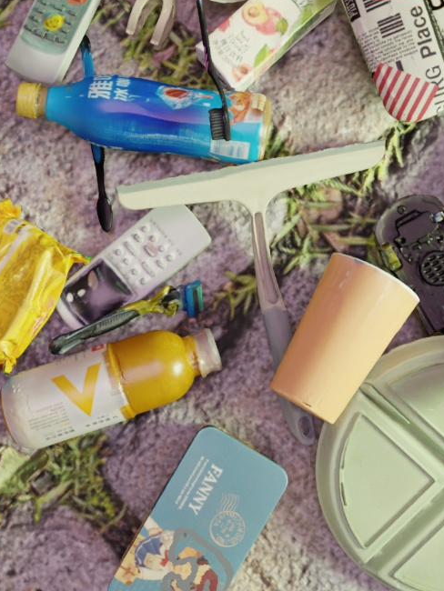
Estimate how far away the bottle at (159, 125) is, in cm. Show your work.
Opposite edges: (16, 99), (269, 131)
True size: about 22.2 cm
Apparent size = sqrt((269 - 16)^2 + (131 - 99)^2) = 255 px
Focal length: about 830 px
Depth = focal length * true size / apparent size = 830 * 22.2 / 255 = 72.3 cm
